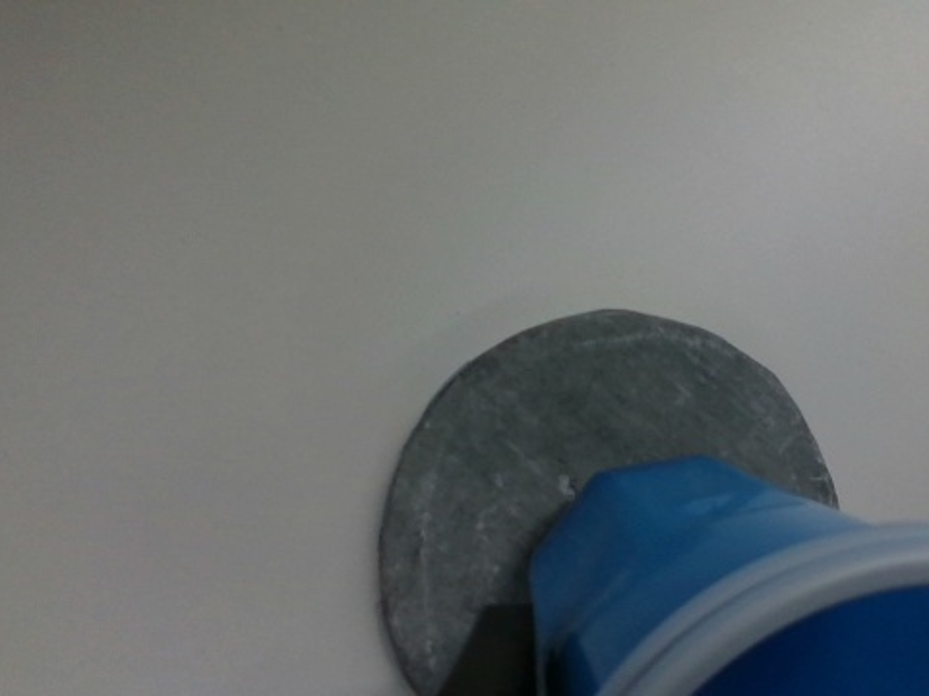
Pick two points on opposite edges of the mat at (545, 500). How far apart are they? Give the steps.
Physical span ≈ 8.8 cm
Endpoints: (379, 604), (760, 367)
Span in the image = sqrt((760 - 379)^2 + (604 - 367)^2) = 449 px
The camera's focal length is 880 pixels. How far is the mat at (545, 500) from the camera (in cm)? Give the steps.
Depth = focal length * physical span / span in the image = 880 * 8.8 / 449 = 17.2 cm
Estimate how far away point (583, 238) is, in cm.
17.5
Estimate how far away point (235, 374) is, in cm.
16.5
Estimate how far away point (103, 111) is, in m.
0.166
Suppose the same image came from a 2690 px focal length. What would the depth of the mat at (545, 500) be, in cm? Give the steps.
Depth = focal length * physical span / span in the image = 2690 * 8.8 / 449 = 52.7 cm
